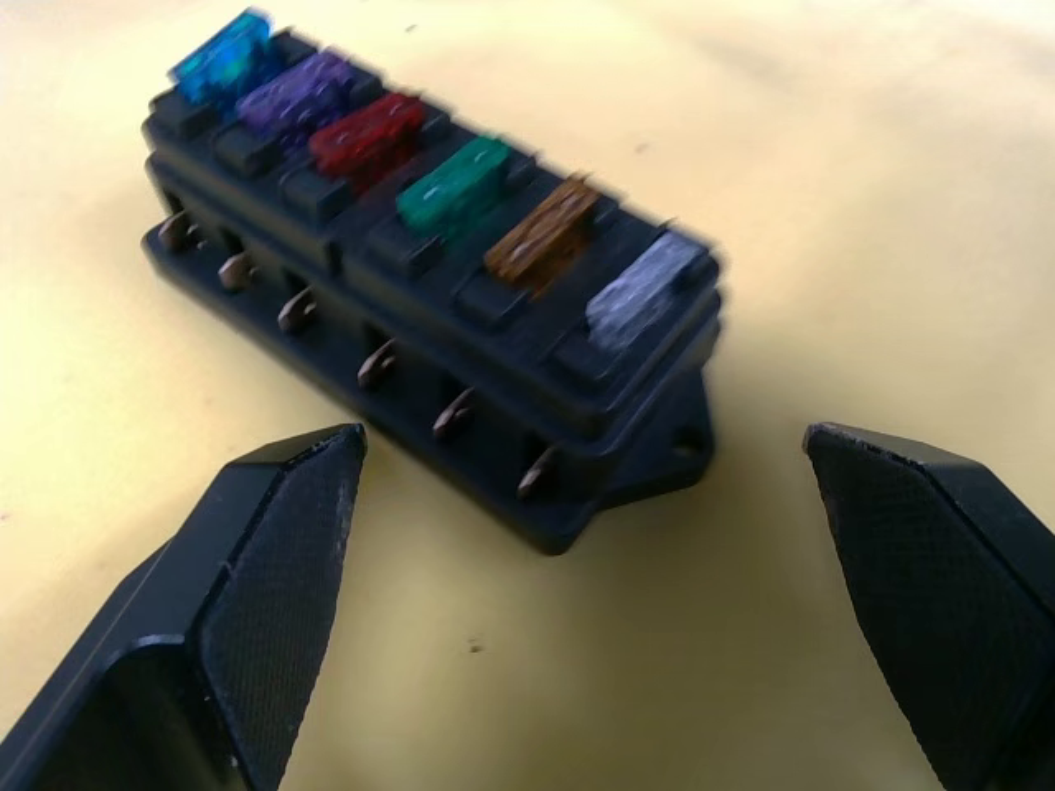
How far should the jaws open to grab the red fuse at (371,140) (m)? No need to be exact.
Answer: 0.01
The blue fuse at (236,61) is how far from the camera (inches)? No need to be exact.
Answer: 4
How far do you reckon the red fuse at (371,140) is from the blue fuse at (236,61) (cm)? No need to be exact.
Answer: 3
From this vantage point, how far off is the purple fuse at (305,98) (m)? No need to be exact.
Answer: 0.11
